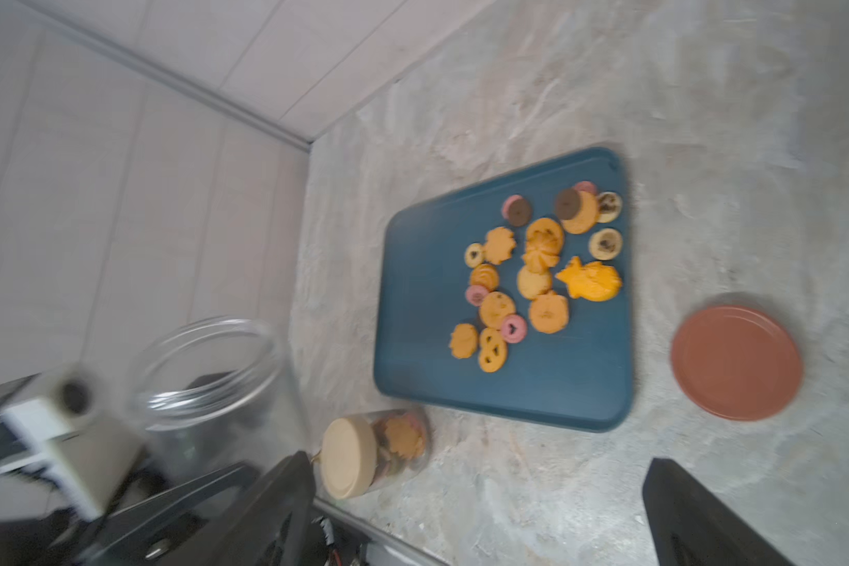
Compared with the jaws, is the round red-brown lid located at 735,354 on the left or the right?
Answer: right
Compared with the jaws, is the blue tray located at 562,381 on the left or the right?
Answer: right
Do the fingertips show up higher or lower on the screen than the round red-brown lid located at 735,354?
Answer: lower
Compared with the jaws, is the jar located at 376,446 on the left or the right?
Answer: left
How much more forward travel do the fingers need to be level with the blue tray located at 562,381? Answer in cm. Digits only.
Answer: 21.6
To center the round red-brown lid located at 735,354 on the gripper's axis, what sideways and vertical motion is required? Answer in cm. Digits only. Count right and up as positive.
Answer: (19.9, -8.4)
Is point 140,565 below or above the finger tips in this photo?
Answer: below
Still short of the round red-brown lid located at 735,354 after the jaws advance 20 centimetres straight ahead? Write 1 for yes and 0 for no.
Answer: 0
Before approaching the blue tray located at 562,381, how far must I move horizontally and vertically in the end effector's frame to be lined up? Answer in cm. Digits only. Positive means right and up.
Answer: (8.7, -16.7)
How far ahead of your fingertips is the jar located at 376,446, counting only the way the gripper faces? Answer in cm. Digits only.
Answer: 21.3
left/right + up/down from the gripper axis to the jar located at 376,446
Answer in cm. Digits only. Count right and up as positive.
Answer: (-11.7, -25.6)
